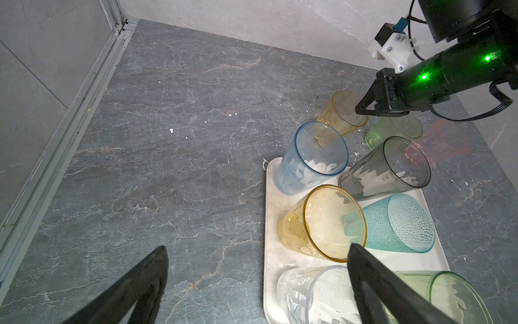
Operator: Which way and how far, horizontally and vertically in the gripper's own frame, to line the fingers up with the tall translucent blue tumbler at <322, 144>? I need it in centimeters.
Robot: You'd move 11.0 centimeters to the right and 3.5 centimeters down.
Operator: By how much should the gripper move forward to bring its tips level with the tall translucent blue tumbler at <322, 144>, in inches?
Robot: About 8.4 inches, forward only.
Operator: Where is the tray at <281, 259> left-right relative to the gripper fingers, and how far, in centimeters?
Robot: Best guess: 4.2 centimeters to the right.
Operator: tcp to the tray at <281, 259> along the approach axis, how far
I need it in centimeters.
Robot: 14.3 centimeters.
